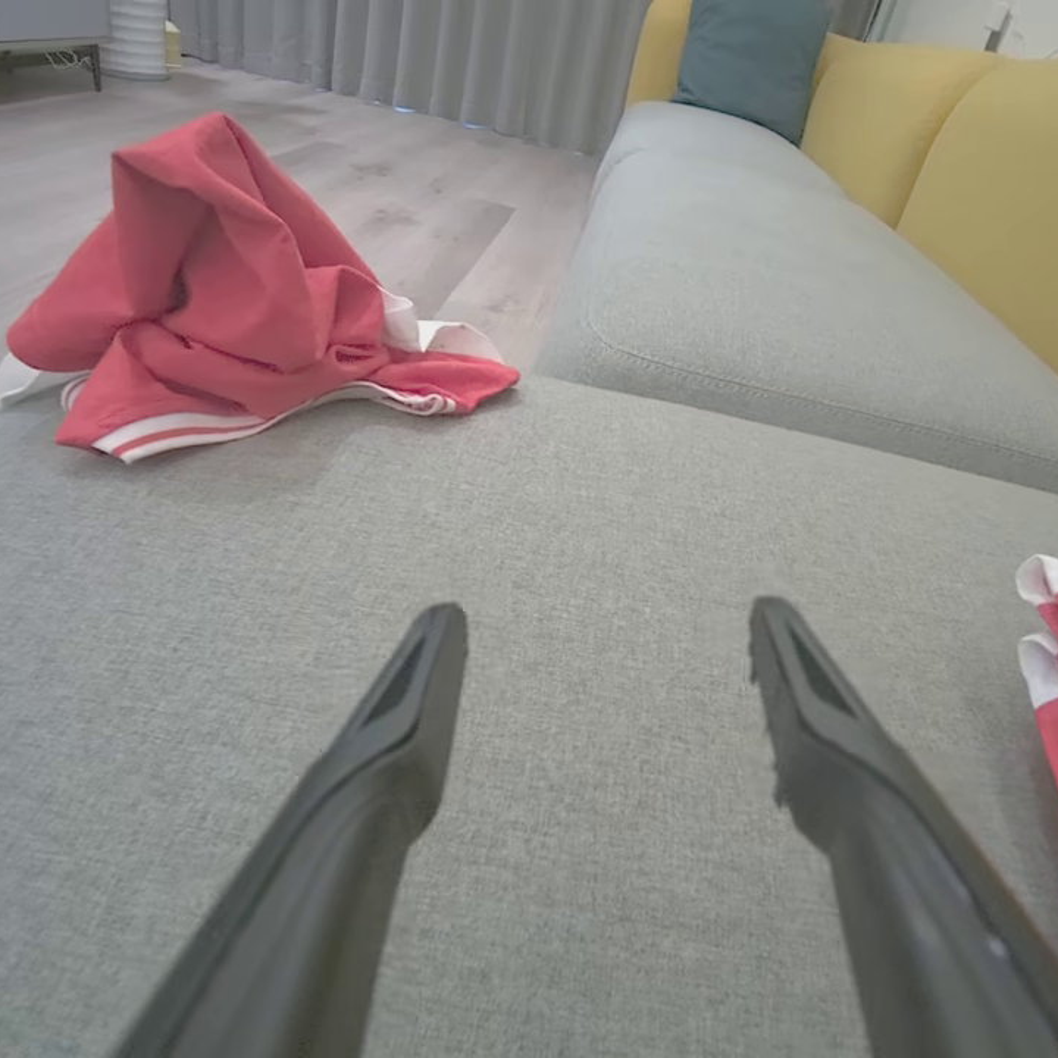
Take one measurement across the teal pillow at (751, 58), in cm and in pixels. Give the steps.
Real size ≈ 43.3 cm
Edges: (684, 43), (813, 73)
Apparent size = sqrt((813 - 684)^2 + (73 - 43)^2) = 132 px
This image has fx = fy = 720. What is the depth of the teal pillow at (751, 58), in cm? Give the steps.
Distance = focal length * real size / apparent size = 720 * 43.3 / 132 = 236.2 cm
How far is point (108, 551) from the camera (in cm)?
23.4
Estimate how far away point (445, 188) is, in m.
2.21
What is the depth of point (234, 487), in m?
0.27
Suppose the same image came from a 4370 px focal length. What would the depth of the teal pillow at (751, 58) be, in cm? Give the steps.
Distance = focal length * real size / apparent size = 4370 * 43.3 / 132 = 1433.5 cm
